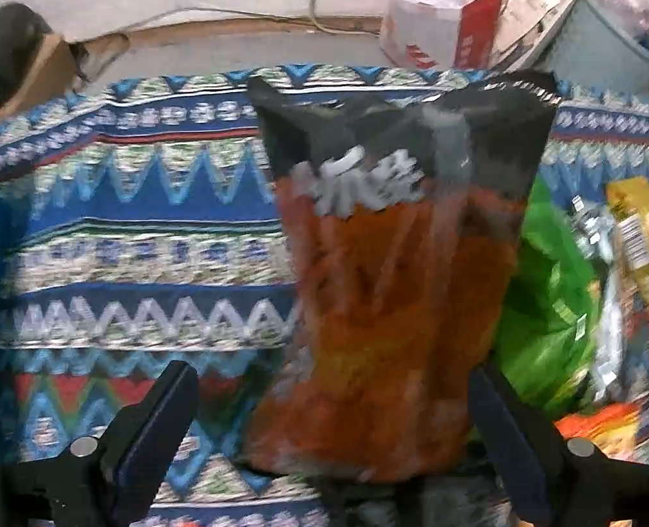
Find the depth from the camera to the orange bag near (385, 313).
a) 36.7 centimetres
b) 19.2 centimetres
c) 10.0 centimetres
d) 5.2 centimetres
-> c
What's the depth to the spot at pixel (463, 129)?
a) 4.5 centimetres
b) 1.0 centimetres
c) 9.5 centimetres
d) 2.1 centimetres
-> c
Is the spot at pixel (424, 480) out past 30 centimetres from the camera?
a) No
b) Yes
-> a
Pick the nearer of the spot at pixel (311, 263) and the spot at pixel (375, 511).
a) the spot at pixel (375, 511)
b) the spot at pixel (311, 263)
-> b
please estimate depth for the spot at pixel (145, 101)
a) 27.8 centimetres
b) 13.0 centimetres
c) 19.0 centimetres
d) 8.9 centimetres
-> c
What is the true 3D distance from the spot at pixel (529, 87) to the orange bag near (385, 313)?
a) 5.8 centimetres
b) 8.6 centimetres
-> b
